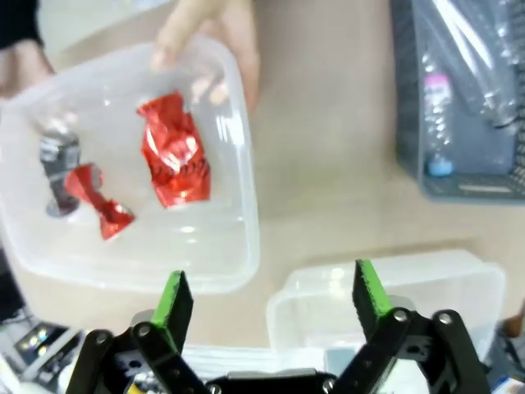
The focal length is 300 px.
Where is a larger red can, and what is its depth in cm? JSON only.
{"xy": [174, 153], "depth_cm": 27.9}
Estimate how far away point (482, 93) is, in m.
0.317
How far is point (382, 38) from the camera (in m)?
0.328
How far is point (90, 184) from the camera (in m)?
0.308
